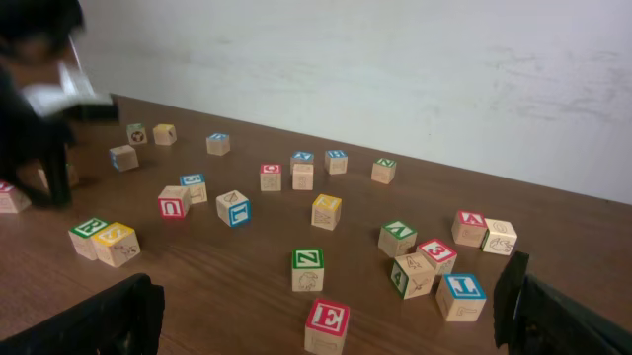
Distance the end effector must still advance to draw level with the cube at (461, 299)? Round it.
=> 14 centimetres
How far should the hand move laterally to line up with the cube at (461, 299)? Round it.
=> right 13 centimetres
Gripper vs the cube at (461, 299) in the camera picture: move up or move down to point straight at it?
=> down
